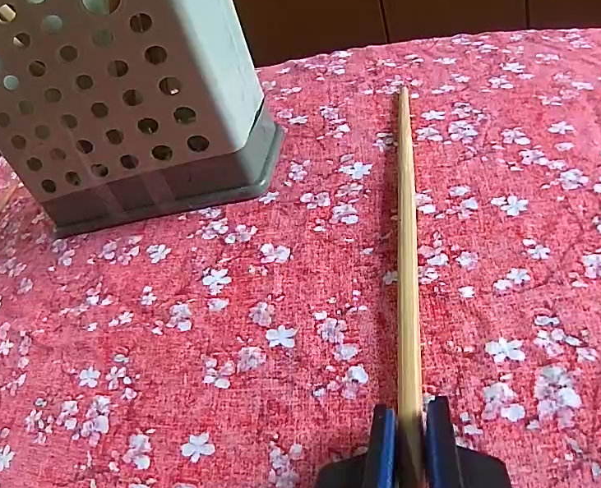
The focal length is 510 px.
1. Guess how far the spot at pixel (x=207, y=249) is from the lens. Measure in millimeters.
around 208 mm
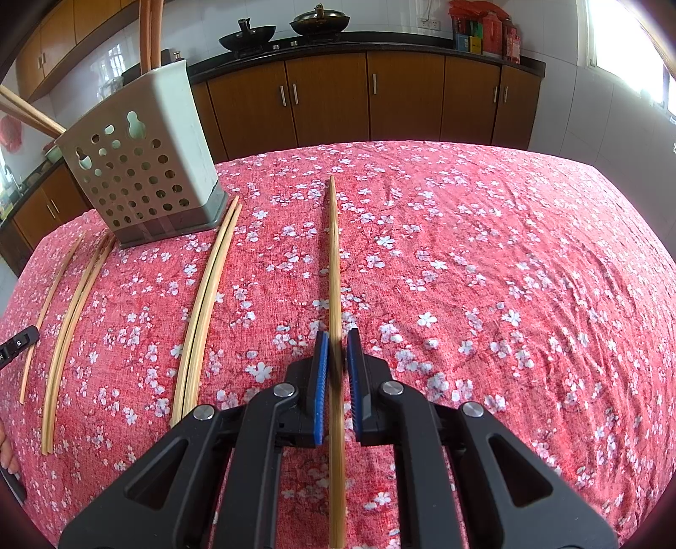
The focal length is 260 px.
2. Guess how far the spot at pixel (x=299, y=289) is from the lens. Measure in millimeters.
around 158 mm
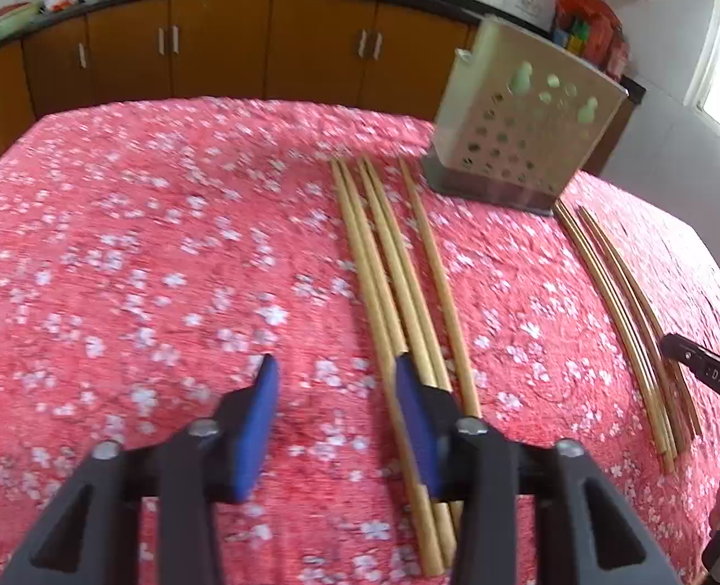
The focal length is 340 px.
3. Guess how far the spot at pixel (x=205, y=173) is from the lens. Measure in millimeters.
around 218 mm
